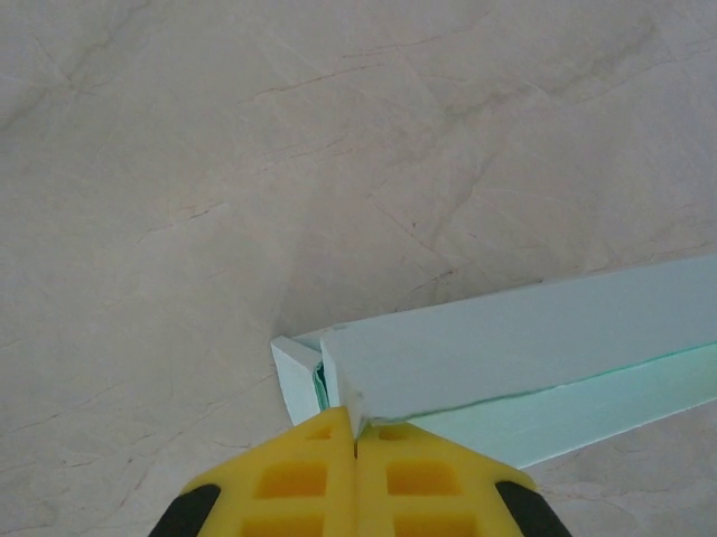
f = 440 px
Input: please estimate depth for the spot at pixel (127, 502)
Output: The camera is 0.188 m from the spot at pixel (127, 502).
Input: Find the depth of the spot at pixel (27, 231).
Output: Close to 0.176 m.
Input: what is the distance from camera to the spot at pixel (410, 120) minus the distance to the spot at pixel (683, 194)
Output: Close to -0.052 m.
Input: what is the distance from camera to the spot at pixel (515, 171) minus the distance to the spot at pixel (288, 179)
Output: 0.034 m more distance.
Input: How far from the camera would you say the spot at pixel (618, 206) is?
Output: Estimated at 0.259 m.
